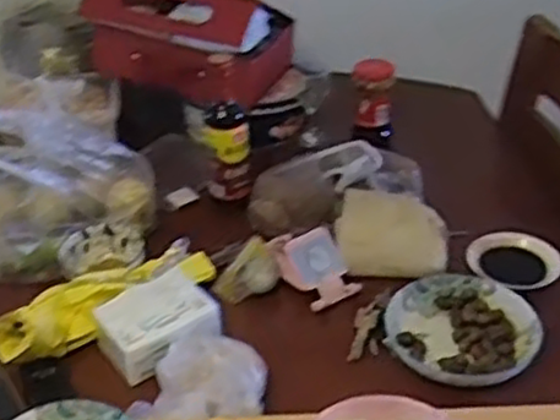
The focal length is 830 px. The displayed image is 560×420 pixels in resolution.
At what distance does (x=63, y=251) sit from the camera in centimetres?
110.9

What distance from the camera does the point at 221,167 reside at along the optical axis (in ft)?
3.91

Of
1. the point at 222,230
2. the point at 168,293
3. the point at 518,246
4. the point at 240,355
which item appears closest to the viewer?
the point at 240,355

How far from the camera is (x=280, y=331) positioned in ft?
3.43

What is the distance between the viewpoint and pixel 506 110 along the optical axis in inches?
55.18

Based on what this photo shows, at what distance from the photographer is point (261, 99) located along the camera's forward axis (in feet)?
4.60

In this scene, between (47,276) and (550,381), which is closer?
(550,381)

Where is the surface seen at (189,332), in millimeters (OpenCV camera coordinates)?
(-105, 142, 958)

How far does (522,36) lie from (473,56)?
96mm

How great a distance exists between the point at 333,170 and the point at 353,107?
250 millimetres

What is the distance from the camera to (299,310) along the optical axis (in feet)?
3.51

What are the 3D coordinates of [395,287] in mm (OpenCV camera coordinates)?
(147, 100, 1089)

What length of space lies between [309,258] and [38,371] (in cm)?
36.8

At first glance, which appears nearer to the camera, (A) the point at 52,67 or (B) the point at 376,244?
(B) the point at 376,244

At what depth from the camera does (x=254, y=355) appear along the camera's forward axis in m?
0.92

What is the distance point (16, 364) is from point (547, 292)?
2.093 ft

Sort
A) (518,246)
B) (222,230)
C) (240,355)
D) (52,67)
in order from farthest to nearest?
(52,67) → (222,230) → (518,246) → (240,355)

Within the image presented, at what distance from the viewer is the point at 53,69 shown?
1.38 meters

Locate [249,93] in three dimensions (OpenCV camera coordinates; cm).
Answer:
(-4.9, -18.4, 132.9)

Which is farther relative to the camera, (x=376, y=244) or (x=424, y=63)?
(x=424, y=63)

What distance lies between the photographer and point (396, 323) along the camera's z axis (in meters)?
1.01

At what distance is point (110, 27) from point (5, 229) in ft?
1.42

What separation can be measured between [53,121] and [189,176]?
17.80 inches
